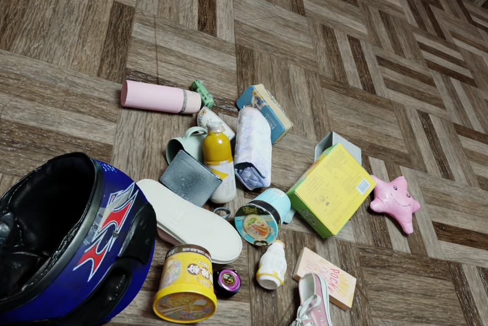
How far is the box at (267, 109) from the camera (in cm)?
131.0
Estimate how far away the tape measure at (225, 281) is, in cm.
96.9
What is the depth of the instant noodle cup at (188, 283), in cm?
89.3
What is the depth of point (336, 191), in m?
1.18
